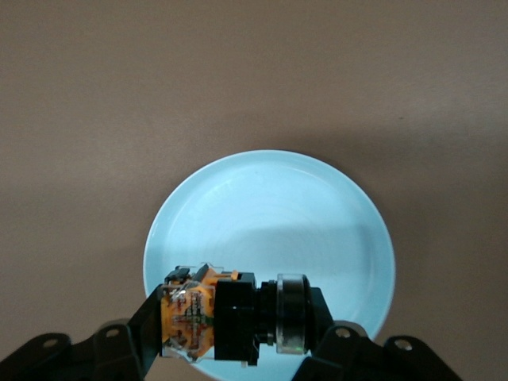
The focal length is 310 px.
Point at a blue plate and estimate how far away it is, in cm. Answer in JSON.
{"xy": [265, 213], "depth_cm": 23.2}
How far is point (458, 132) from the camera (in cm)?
22.6
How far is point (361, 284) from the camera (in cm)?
23.4
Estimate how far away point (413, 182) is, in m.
0.232
